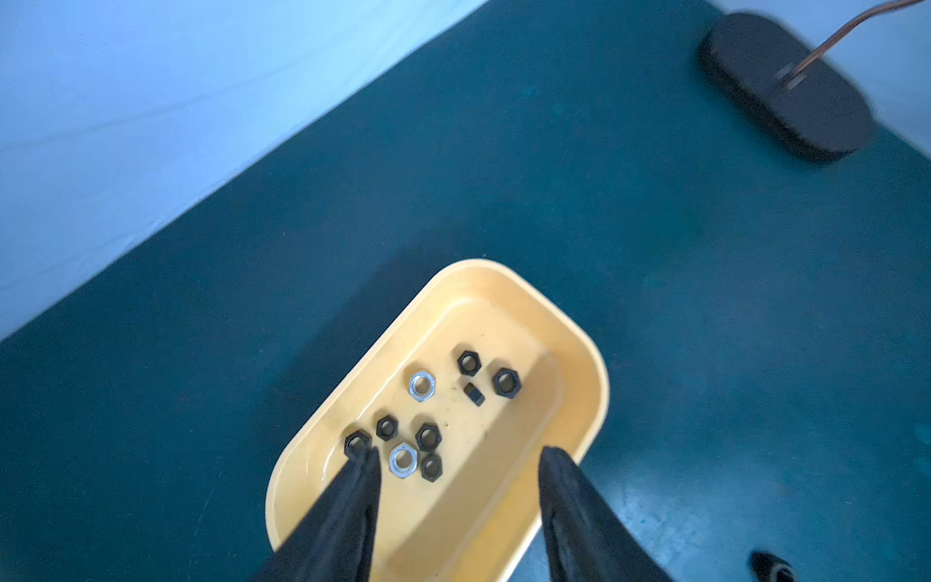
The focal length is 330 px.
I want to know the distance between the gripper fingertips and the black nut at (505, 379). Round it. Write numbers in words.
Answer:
Eight inches
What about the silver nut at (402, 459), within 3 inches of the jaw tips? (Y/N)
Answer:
N
